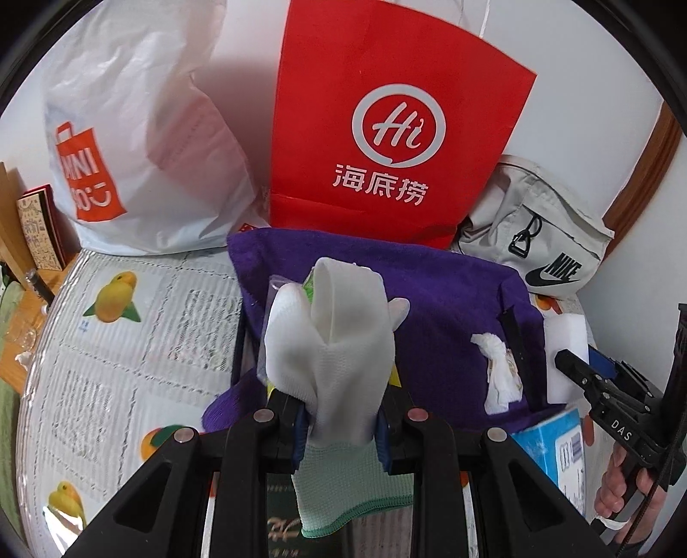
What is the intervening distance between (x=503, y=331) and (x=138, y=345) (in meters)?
0.41

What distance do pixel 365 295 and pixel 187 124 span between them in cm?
19.1

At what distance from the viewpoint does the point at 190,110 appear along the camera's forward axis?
141 mm

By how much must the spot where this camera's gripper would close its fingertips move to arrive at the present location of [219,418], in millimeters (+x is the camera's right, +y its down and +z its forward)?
(-78, 44, 16)

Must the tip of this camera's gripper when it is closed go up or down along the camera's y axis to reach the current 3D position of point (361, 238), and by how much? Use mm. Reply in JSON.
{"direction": "up", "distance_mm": 97}

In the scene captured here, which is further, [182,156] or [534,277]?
[534,277]

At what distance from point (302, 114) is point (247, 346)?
8.00 inches

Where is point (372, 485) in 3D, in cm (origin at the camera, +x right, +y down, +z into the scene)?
(1.6, 8.7, 10.0)

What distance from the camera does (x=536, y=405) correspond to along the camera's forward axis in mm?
219

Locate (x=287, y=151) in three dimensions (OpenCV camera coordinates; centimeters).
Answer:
(-5.0, -14.1, 22.2)

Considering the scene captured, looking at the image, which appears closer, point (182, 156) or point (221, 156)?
point (182, 156)

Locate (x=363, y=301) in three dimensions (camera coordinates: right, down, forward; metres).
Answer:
(0.009, 0.001, 0.098)

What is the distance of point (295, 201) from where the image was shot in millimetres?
272

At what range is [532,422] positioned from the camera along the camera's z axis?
182mm

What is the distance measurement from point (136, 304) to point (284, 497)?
0.742 feet

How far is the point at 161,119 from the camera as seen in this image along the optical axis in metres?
0.12

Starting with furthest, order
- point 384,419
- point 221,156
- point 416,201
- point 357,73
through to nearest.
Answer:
point 416,201
point 221,156
point 357,73
point 384,419

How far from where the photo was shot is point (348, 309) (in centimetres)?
9.7

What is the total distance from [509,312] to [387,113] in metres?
0.27

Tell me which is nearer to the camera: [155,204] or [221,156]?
[155,204]

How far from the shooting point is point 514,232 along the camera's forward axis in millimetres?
287

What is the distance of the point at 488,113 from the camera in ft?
0.55

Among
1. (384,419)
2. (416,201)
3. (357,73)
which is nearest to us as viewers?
(384,419)

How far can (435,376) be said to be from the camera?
0.23m

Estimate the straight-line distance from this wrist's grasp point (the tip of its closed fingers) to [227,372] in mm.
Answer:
120

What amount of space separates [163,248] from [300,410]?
230 mm

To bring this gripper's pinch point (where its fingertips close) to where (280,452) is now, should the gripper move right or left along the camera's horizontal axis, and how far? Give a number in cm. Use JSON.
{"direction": "left", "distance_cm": 1.7}
